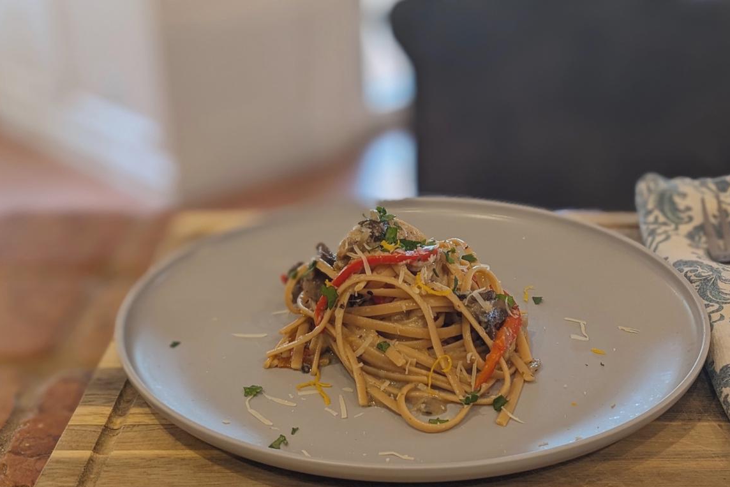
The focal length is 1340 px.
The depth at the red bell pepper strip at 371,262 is 61.6 centimeters.
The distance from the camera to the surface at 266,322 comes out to 64.5 centimeters.
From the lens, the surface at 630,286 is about 64.2 centimeters away.
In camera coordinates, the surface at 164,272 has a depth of 67.1 centimeters.
